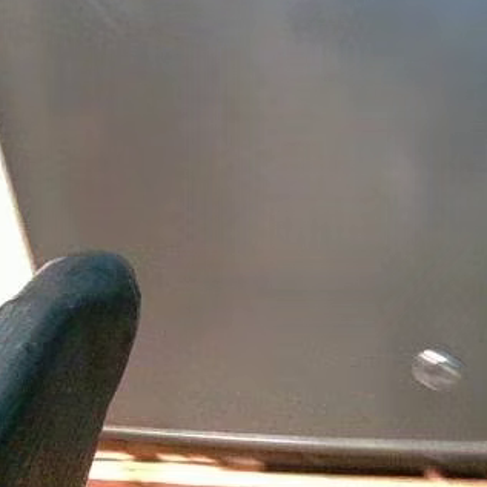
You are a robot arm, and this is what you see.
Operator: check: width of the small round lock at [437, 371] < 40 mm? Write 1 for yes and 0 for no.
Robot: 1
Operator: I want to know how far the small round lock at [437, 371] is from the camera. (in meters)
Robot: The camera is 0.310 m from the small round lock at [437, 371].
